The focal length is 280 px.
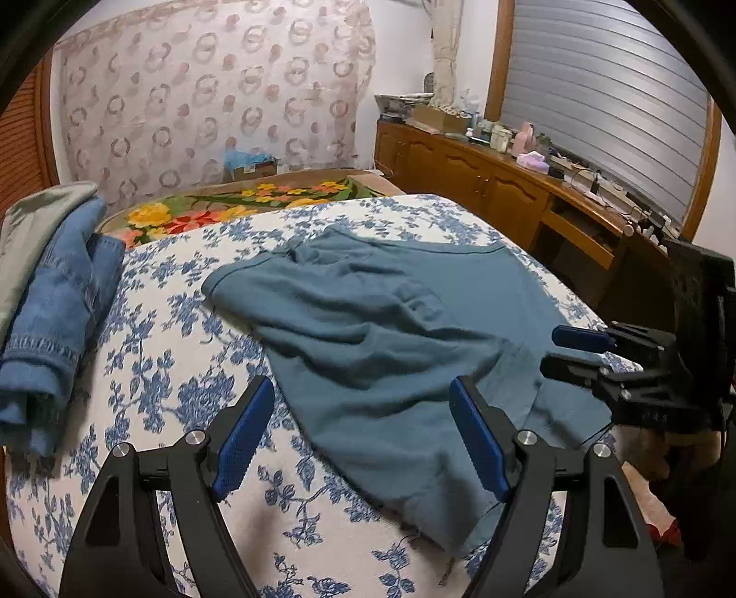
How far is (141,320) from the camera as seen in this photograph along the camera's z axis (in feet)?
0.686

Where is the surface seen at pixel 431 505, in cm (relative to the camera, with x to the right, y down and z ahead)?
(3.6, 9.9, 11.6)

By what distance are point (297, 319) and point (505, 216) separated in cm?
143.9

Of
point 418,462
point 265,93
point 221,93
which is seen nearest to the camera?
point 418,462

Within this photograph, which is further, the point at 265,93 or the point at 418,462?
the point at 265,93

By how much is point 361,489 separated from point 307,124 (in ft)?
7.121

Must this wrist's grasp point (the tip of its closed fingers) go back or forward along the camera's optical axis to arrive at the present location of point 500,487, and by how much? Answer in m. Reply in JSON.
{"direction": "back", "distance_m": 0.072}

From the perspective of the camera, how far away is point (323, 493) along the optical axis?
13.5cm

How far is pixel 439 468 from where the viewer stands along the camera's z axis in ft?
0.439

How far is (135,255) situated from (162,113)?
70.52 inches

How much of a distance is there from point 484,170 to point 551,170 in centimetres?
41.5

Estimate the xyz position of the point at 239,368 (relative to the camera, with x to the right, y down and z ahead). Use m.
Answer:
(-0.087, 0.043, 0.191)

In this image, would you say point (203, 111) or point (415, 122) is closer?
point (203, 111)

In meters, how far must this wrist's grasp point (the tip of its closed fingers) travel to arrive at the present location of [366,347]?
0.065

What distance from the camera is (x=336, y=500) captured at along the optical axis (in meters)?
0.133

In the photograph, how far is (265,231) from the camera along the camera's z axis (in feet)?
1.087

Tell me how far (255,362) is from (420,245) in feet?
0.754

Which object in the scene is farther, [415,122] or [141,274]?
[415,122]

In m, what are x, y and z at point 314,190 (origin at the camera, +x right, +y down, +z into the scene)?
(-0.201, -0.523, 1.174)

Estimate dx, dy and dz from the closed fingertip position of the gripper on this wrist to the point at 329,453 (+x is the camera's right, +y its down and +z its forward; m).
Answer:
(-0.018, 0.049, 0.019)

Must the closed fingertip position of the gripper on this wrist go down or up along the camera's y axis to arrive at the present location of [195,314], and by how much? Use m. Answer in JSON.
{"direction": "up", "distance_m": 0.030}

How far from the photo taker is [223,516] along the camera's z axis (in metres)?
0.115

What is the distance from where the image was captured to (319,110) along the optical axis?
168.2 centimetres

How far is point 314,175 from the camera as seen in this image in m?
1.327

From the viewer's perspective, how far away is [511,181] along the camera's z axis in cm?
118.4

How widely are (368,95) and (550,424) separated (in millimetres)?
2367

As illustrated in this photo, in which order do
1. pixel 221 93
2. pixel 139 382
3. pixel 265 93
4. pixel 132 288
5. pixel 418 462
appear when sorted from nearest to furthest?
1. pixel 418 462
2. pixel 139 382
3. pixel 132 288
4. pixel 221 93
5. pixel 265 93
